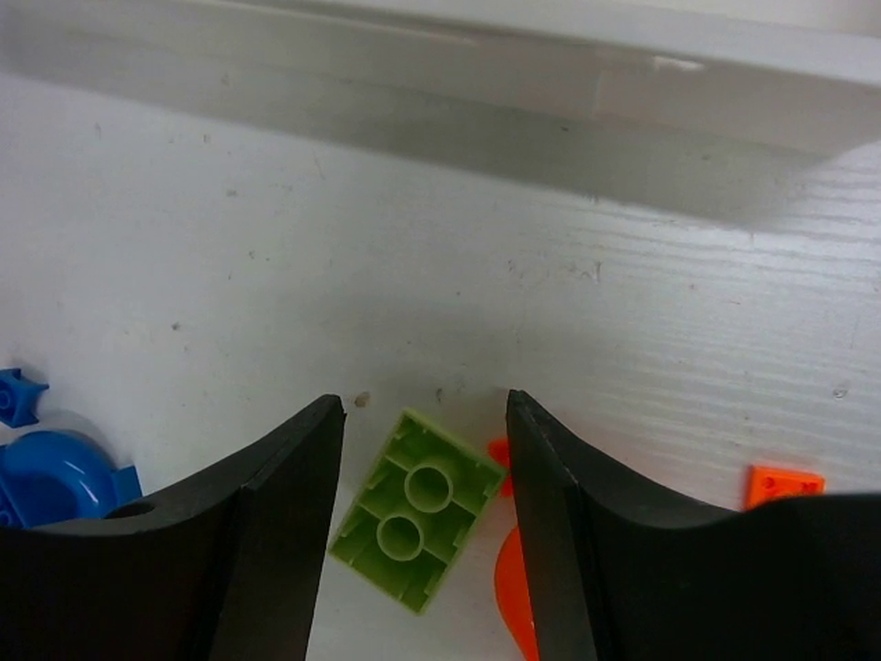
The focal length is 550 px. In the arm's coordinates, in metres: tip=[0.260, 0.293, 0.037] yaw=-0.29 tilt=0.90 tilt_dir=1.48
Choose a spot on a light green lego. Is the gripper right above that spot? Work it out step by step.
Light green lego: at (430, 488)
Going straight down, the gripper lands at: (436, 399)
Error right in the picture ≈ 0.003 m
Error up in the picture ≈ -0.021 m
Picture right, in the arm's axes = (cos(yaw), sin(yaw)) = (cos(-0.29), sin(-0.29)) = (0.958, -0.286)
Picture up, in the arm's axes = (-sin(yaw), cos(yaw)) = (0.286, 0.958)
Move = error right * picture right + error up * picture up = 0.003 * (0.958, -0.286) + (-0.021) * (0.286, 0.958) = (-0.003, -0.021) m
Goal = tip + move = (0.260, 0.293) + (-0.003, -0.021) = (0.257, 0.272) m
Distance to move = sqrt((-0.003)^2 + (-0.021)^2) = 0.021 m
Lined up (within 0.02 m)? 0.021 >= 0.02, so no
